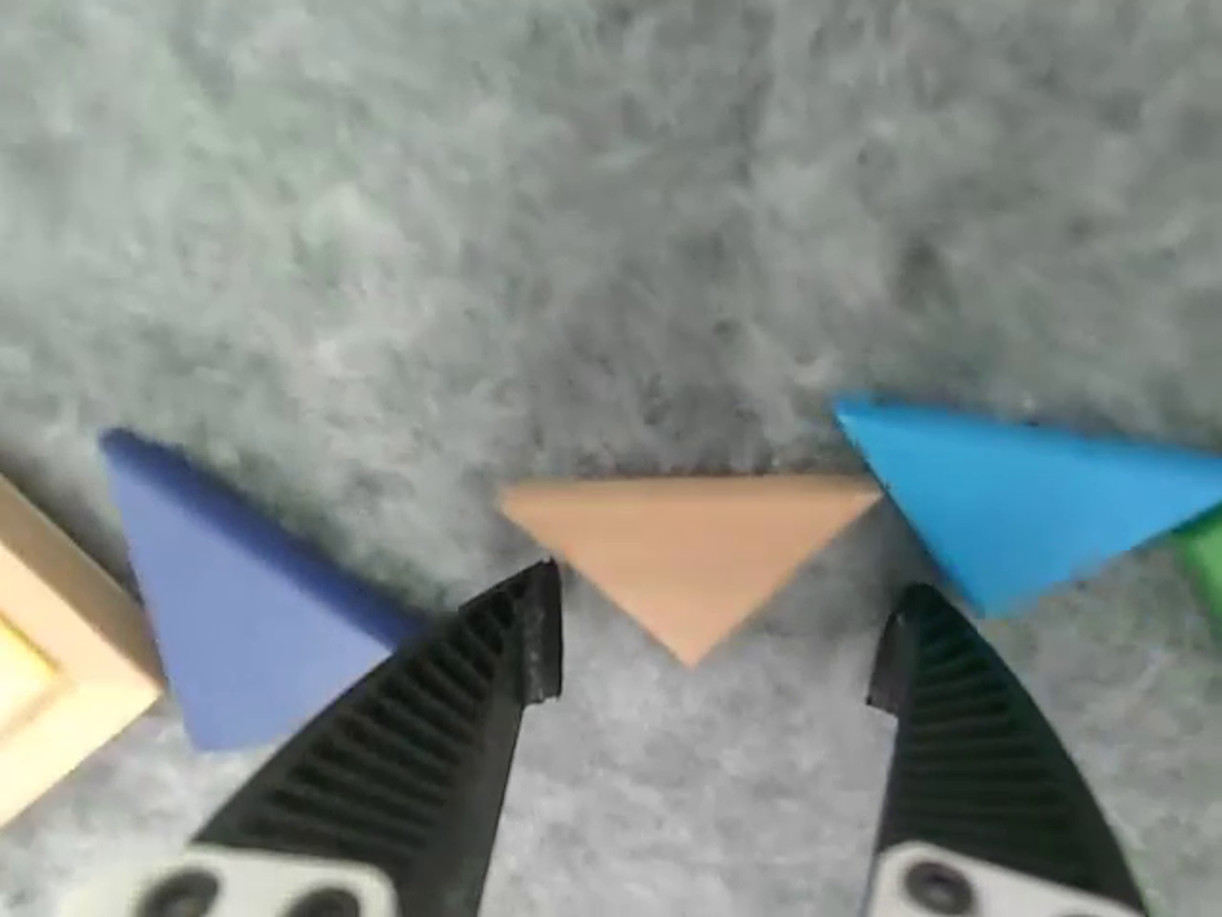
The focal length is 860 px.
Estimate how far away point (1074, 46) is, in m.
0.09
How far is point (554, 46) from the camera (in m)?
0.10
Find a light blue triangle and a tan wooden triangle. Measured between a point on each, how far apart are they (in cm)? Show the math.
Light blue triangle: at (1012, 497), depth ≈ 10.4 cm
Tan wooden triangle: at (688, 545), depth ≈ 11.0 cm
Offset across the image ≈ 3.9 cm
Depth offset = 11.0 − 10.4 = 0.6 cm
Distance = √(offset across the image² + depth offset²) = √(3.9² + 0.6²) = 3.9 cm
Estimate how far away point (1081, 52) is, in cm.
9.4
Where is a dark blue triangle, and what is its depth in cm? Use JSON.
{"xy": [239, 602], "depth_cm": 12.3}
